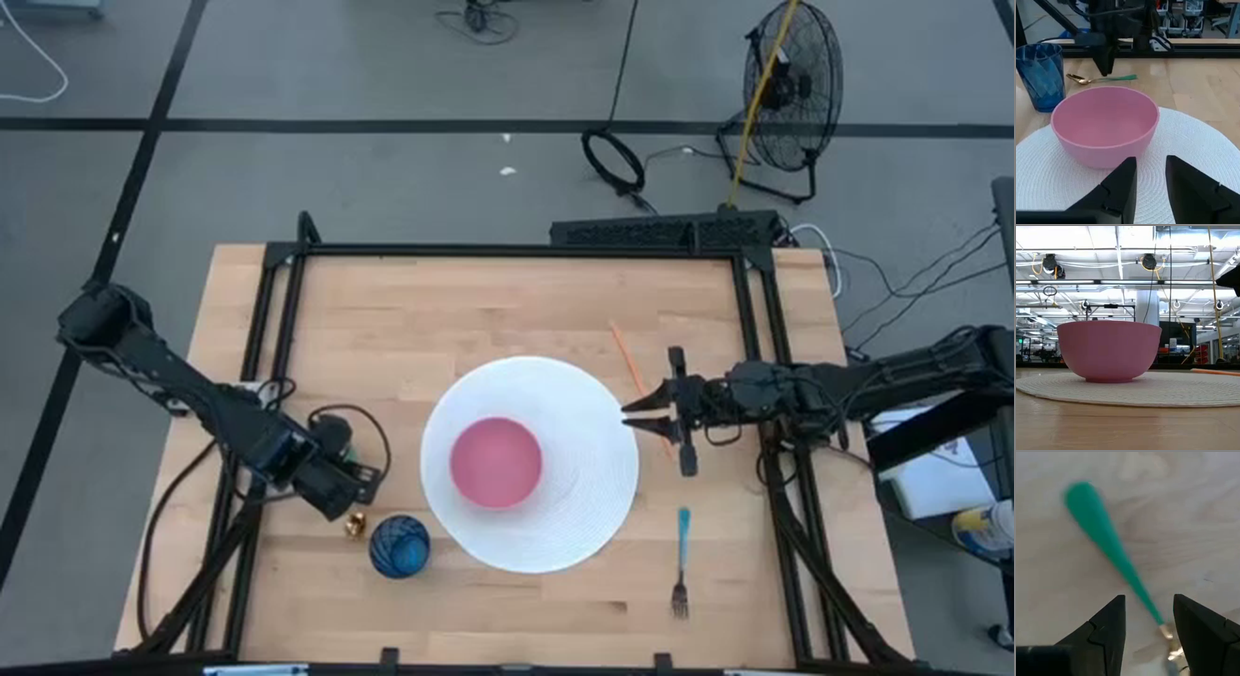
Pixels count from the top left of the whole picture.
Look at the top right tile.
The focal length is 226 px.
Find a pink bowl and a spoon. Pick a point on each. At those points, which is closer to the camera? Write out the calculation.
Pink bowl: at (1105, 125), depth ≈ 38.8 cm
Spoon: at (1103, 78), depth ≈ 56.1 cm
Comparison: 38.8 < 56.1
Closer: pink bowl
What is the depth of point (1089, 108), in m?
0.38
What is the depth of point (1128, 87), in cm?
52.8
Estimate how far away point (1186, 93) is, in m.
0.50
